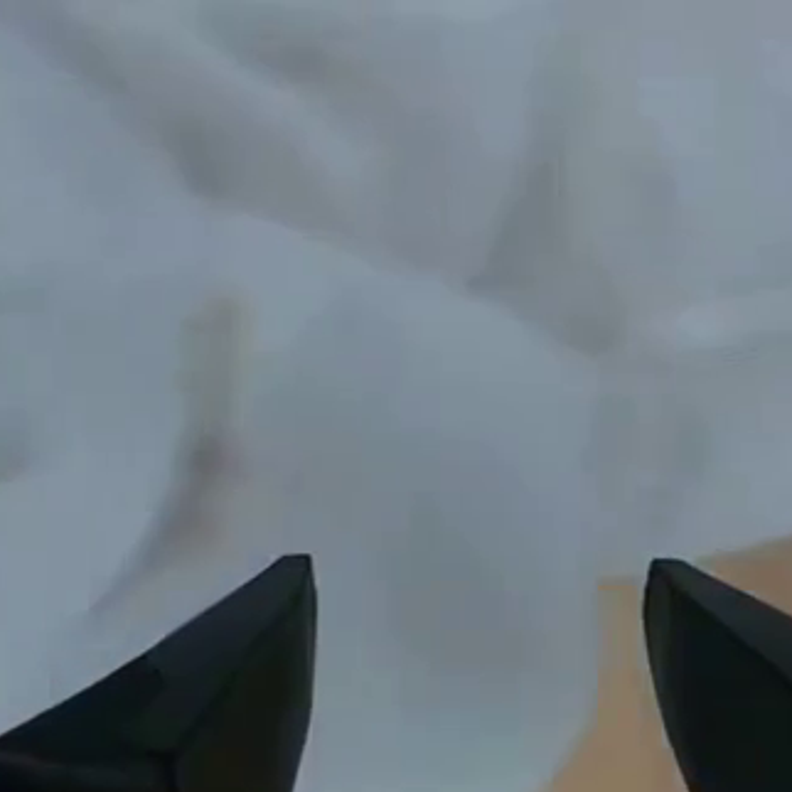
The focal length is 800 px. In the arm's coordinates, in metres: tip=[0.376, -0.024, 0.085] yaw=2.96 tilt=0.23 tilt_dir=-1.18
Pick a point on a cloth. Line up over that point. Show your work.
Cloth: at (485, 296)
Where the gripper would land: (492, 457)
Gap right in the picture ≈ -0.002 m
Gap up in the picture ≈ 0.040 m
Picture right, in the arm's axes = (cos(yaw), sin(yaw)) = (cos(2.96), sin(2.96)) = (-0.984, 0.181)
Picture up, in the arm's axes = (-sin(yaw), cos(yaw)) = (-0.181, -0.984)
Move = gap right × picture right + gap up × picture up = -0.002 × (-0.984, 0.181) + 0.040 × (-0.181, -0.984) = (-0.005, -0.040) m
Goal = tip + move = (0.376, -0.024) + (-0.005, -0.040) = (0.371, -0.064) m
Length of the move = √((-0.005)² + (-0.040)²) = 0.040 m
Lined up to begin with (within 0.02 m)? 0.040 ≥ 0.02, so no
